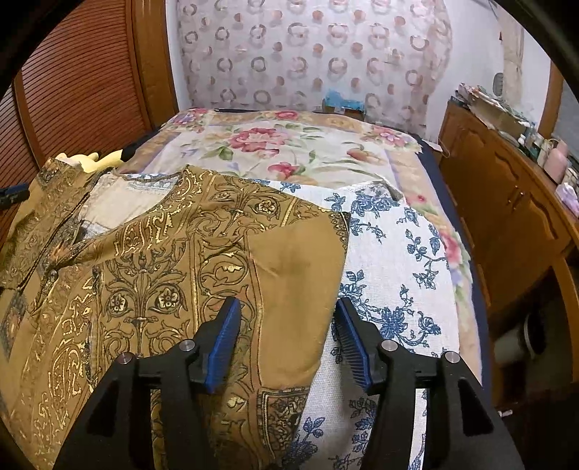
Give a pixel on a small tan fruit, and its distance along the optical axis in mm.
Not visible
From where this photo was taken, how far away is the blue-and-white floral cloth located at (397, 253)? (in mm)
161 millimetres
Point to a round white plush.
Not visible
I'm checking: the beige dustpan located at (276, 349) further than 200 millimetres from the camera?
Beige dustpan not found
